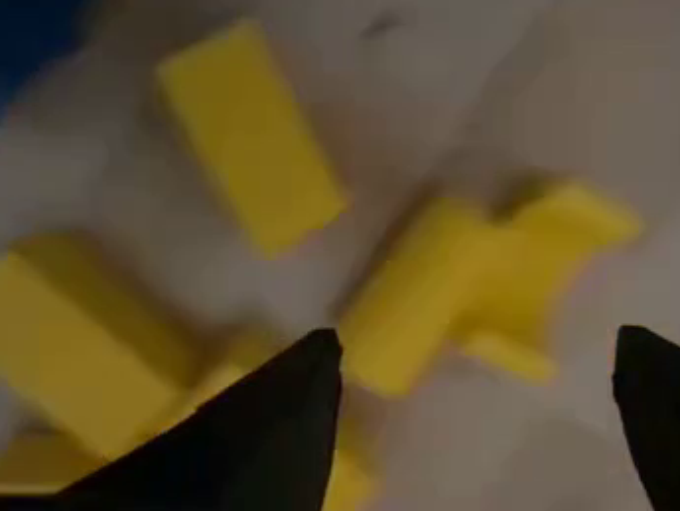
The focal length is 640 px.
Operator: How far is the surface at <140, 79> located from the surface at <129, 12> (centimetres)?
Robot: roughly 1.9 centimetres
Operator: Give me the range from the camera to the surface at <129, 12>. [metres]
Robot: roughly 0.191 metres
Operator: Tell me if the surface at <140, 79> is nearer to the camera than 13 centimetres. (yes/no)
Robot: no
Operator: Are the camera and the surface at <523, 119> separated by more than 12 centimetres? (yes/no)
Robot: yes
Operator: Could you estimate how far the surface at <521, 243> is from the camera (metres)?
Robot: roughly 0.187 metres
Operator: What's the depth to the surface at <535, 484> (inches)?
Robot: roughly 9.1 inches
